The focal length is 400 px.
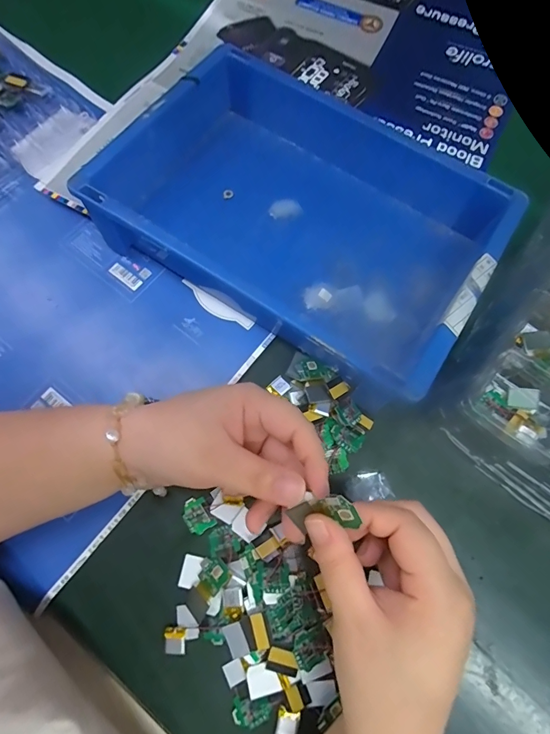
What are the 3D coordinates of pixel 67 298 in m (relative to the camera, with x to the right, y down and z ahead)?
(-0.184, -0.061, 0.353)

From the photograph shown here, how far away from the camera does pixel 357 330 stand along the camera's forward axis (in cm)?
32.5

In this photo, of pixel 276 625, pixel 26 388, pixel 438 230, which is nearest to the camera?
pixel 276 625

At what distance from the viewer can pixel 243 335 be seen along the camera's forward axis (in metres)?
0.337

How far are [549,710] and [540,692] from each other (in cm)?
1.1

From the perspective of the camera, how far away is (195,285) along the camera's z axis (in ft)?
1.165

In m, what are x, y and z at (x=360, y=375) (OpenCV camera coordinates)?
(0.068, 0.007, 0.320)

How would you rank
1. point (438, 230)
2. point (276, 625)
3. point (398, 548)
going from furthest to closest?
point (438, 230) > point (276, 625) > point (398, 548)

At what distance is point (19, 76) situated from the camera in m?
0.404

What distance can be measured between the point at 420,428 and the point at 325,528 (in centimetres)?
14.4

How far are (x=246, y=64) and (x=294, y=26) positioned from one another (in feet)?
0.626

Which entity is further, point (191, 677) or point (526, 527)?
point (526, 527)

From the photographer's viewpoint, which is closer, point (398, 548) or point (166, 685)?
point (398, 548)

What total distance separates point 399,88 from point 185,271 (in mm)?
333

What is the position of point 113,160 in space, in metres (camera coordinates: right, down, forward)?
(-0.128, -0.164, 0.316)

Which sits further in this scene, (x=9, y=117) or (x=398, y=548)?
(x=9, y=117)

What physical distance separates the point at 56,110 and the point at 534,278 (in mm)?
479

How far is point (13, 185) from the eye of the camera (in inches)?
14.86

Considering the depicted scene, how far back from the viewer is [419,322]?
1.094ft

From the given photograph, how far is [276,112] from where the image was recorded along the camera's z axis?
0.385 m

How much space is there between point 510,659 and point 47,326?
1.438 feet

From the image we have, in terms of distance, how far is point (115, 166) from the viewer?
322mm

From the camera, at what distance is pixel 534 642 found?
0.282 metres
